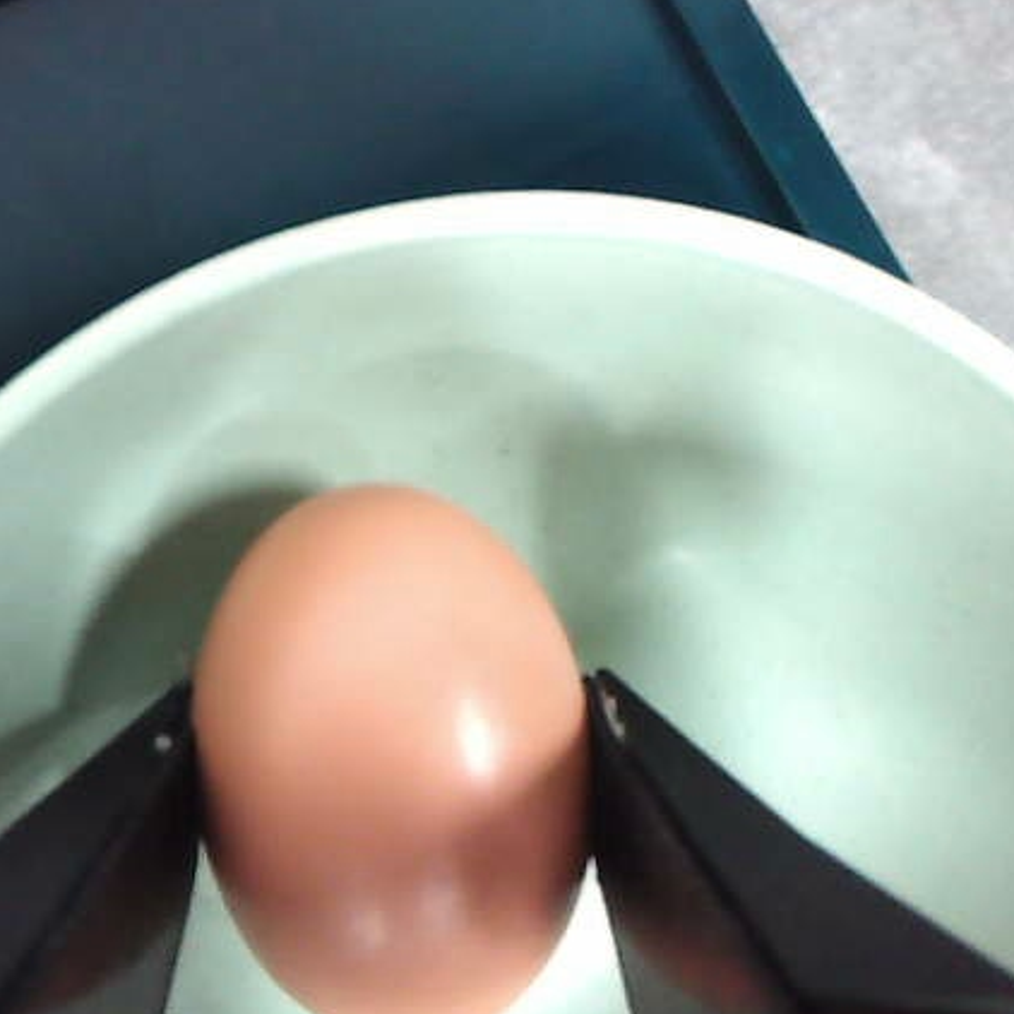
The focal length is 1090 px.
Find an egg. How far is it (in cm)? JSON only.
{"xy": [392, 712], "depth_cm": 10.2}
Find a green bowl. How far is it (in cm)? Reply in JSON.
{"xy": [798, 503], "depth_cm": 12.6}
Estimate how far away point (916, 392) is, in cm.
10.1
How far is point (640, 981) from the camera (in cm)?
10.2
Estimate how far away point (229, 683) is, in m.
0.11
